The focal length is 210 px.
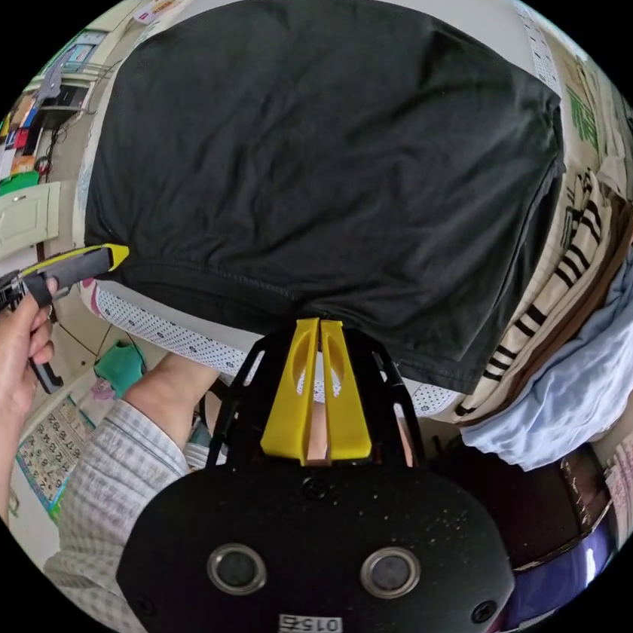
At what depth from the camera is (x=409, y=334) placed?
198 mm

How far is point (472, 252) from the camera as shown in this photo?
15.9 cm

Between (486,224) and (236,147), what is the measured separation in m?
0.235

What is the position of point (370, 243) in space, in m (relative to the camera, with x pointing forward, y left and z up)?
(0.171, -0.045, 0.062)

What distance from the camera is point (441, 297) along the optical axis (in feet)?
0.595

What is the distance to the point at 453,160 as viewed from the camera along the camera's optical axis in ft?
0.419

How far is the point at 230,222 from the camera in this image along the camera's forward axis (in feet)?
0.594

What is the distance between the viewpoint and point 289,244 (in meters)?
0.182

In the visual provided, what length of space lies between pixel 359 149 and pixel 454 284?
0.144 meters

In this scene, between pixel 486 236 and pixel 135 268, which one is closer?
pixel 486 236

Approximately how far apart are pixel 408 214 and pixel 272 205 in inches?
4.53

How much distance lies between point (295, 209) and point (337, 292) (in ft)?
0.272

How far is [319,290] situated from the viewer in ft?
0.652

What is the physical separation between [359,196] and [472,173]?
0.349 feet

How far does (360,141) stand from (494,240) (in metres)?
0.148

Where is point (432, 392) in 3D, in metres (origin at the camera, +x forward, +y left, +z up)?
(0.242, -0.153, -0.099)

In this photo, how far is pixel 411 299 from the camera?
18.8 centimetres

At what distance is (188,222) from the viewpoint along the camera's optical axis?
18.4cm

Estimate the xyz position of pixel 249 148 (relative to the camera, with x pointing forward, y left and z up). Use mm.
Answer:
(149, 58, 148)
